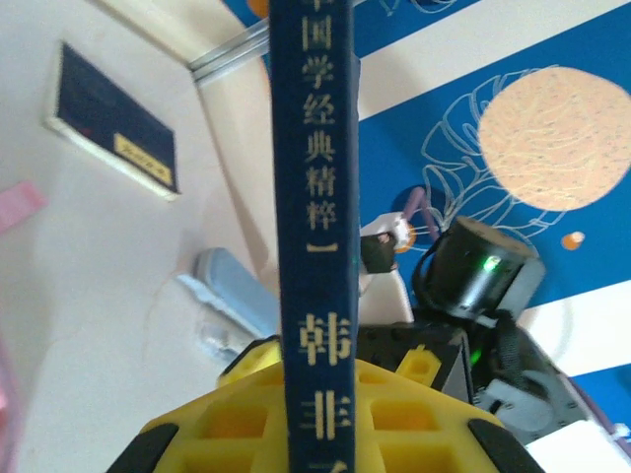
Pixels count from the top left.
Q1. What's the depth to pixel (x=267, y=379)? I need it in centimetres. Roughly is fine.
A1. 8 cm

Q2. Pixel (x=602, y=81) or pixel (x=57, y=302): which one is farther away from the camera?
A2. pixel (x=602, y=81)

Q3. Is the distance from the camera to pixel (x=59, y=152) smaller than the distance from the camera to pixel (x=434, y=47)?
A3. yes

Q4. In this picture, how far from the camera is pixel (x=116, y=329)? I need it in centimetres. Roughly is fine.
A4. 38 cm

